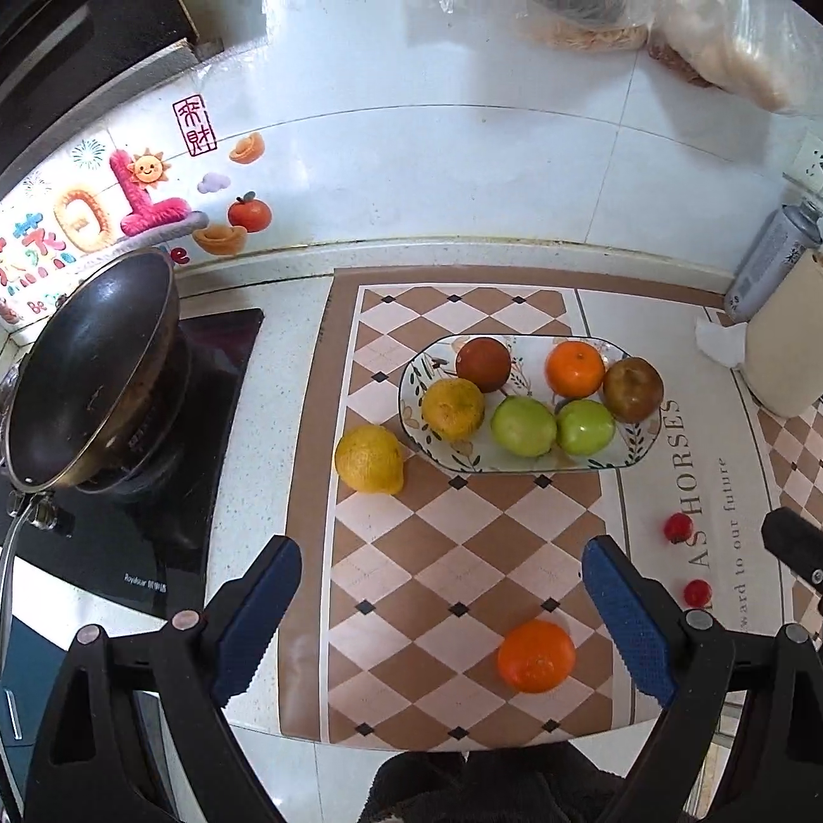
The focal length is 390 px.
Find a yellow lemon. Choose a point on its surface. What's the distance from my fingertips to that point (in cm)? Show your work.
Where the fingertips would meet: at (438, 530), depth ≈ 13.1 cm
Yellow lemon: at (368, 455), depth ≈ 32.4 cm
Forward = object depth − fingertip depth = 32.4 − 13.1 = 19.3 cm
Right of the fingertips ≈ -6.0 cm
Down from the fingertips ≈ -1.3 cm
Straight-line distance = √(forward² + right² + down²) = √(19.3² + (-6.0)² + (-1.3)²) = 20.3 cm
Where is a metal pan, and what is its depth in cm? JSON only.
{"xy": [125, 347], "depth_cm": 37.5}
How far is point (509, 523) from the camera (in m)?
0.357
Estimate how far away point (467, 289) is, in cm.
48.7
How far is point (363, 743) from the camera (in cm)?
26.3
